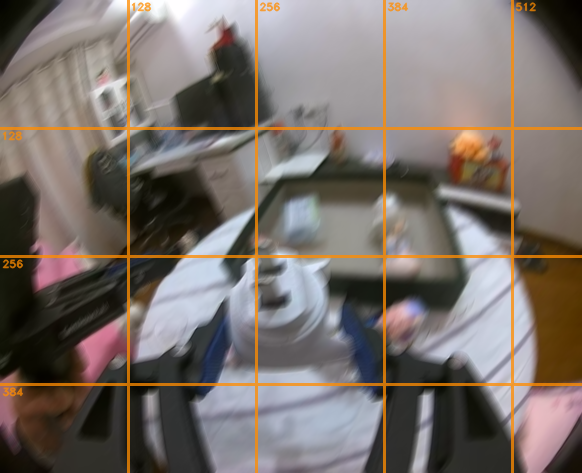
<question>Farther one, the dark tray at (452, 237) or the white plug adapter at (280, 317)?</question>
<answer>the dark tray</answer>
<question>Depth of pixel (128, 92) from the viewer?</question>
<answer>roughly 142.3 cm</answer>
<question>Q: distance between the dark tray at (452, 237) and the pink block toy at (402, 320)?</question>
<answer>roughly 13.4 cm</answer>
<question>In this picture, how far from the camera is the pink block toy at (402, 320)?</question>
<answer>roughly 16.5 cm</answer>
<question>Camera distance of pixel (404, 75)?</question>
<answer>roughly 81.7 cm</answer>
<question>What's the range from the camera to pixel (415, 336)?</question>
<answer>roughly 18.3 cm</answer>
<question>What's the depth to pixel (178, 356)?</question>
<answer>roughly 6.7 cm</answer>
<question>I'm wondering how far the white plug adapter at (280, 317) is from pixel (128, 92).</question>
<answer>roughly 265.5 cm</answer>
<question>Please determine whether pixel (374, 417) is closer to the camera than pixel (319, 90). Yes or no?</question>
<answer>yes</answer>
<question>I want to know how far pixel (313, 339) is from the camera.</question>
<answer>roughly 7.9 cm</answer>
